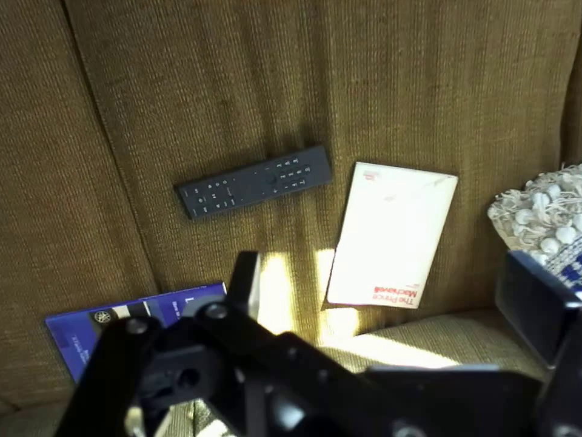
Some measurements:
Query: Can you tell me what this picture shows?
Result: A robot gripper is in front of a brown couch holding a black remote, a white book, a blue book or booklet, and a fringed item at the right edge.
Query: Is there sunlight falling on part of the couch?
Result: Yes, there are bright patches.
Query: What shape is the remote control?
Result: It is a long, thin rectangle.
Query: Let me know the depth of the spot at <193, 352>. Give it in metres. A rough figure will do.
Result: 0.11 m.
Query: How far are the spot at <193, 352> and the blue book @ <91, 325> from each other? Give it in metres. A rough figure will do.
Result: 0.52 m.
